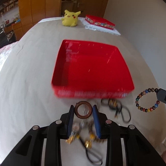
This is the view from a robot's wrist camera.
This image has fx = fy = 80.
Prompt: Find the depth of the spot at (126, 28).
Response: 39.2 inches.

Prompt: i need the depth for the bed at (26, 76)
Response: 9.9 inches.

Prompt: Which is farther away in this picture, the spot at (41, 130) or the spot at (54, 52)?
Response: The spot at (54, 52).

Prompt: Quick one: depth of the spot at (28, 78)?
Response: 9.8 inches.

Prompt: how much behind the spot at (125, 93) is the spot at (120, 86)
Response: 2.1 inches.

